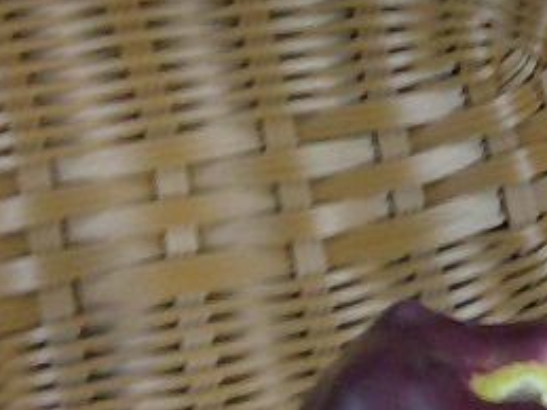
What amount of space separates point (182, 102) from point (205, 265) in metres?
0.044

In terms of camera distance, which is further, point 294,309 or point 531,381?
point 294,309

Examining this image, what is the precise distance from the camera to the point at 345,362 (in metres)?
0.142

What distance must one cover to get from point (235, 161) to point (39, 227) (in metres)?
0.052

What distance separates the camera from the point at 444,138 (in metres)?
0.270

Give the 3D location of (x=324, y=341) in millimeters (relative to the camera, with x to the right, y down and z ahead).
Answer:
(14, 37, 272)

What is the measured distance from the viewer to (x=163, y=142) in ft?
0.868

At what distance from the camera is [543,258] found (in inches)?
10.80

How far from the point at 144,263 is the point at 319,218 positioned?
47 millimetres

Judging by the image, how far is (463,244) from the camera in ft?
0.892

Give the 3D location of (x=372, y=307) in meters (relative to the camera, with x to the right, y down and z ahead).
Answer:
(0.027, 0.028, 0.272)

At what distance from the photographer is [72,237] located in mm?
266

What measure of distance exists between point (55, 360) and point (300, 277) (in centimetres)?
6.6

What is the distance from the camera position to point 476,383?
0.130 metres

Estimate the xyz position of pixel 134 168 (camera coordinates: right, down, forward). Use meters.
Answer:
(-0.036, -0.010, 0.264)

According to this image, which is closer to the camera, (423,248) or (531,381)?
(531,381)

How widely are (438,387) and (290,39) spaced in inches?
6.07

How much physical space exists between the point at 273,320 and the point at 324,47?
75mm

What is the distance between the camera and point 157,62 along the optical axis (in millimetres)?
264

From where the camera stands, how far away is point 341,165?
268 millimetres
